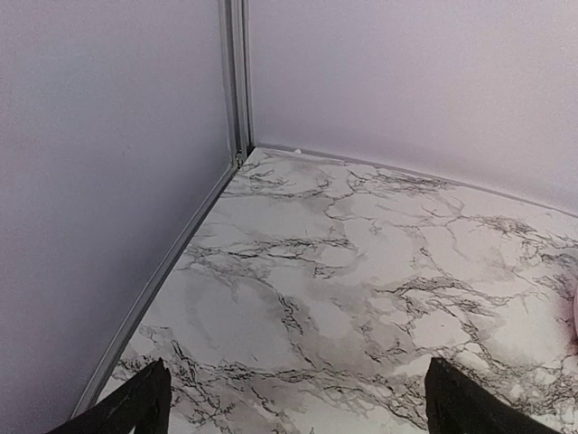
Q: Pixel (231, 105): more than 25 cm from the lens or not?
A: yes
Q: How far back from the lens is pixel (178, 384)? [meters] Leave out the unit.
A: 0.208
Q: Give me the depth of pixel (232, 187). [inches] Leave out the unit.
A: 15.3
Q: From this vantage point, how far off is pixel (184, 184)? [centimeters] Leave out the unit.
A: 37.3
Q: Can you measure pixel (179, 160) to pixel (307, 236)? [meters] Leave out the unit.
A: 0.182
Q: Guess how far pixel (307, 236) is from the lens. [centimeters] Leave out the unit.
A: 32.8
